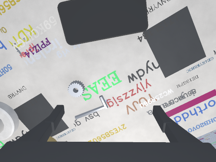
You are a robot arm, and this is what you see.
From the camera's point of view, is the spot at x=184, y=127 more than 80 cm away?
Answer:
No.
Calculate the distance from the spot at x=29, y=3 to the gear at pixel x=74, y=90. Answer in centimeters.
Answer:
17.1 cm.
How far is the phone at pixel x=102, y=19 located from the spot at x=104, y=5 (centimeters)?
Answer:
2.2 cm.
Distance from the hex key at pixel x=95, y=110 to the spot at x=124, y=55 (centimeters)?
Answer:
12.7 cm.
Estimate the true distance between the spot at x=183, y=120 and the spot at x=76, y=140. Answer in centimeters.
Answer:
24.6 cm.
